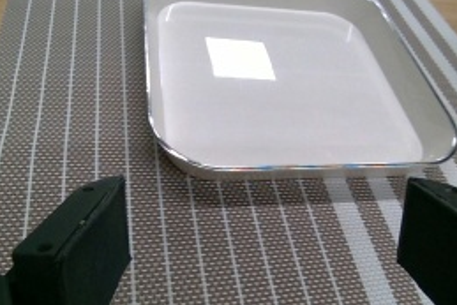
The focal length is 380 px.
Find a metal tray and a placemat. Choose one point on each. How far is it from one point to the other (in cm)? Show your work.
Metal tray: pixel (292, 94), depth ≈ 21.1 cm
Placemat: pixel (269, 300), depth ≈ 14.3 cm
Offset in the image plane ≈ 9.4 cm
Depth offset = 21.1 - 14.3 = 6.8 cm
Distance = √(offset in the image plane² + depth offset²) = √(9.4² + 6.8²) = 11.6 cm
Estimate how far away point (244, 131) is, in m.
0.189
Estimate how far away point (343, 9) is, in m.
0.265
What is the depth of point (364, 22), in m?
0.259
